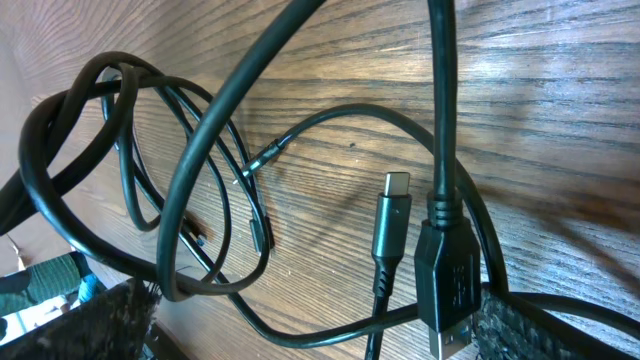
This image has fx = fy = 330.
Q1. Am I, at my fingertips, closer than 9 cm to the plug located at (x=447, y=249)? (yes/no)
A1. Yes

